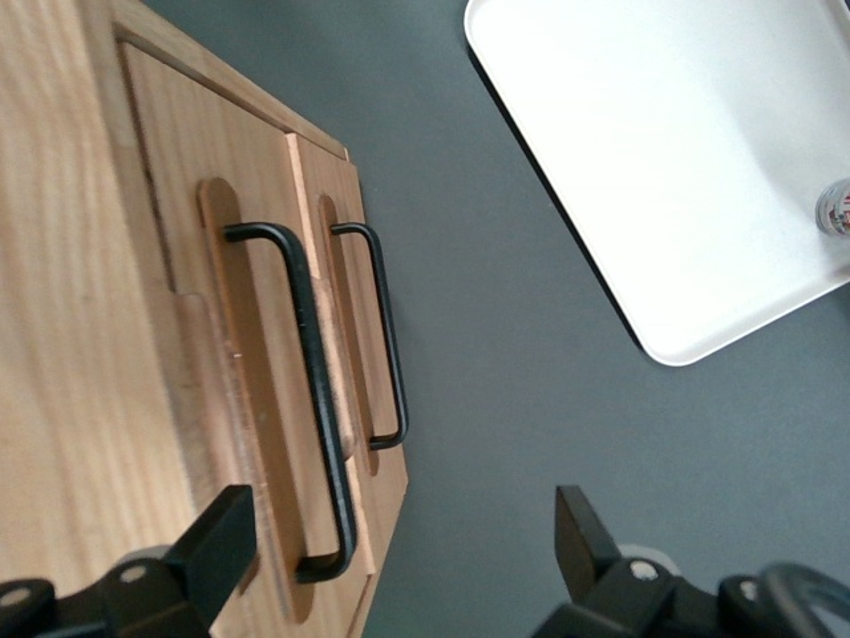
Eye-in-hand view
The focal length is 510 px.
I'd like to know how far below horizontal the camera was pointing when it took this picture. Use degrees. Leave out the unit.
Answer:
78
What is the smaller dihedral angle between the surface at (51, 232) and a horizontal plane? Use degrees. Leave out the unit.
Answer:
3
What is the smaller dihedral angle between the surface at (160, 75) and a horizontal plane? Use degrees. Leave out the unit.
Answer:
88
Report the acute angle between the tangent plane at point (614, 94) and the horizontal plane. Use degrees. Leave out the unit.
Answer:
1
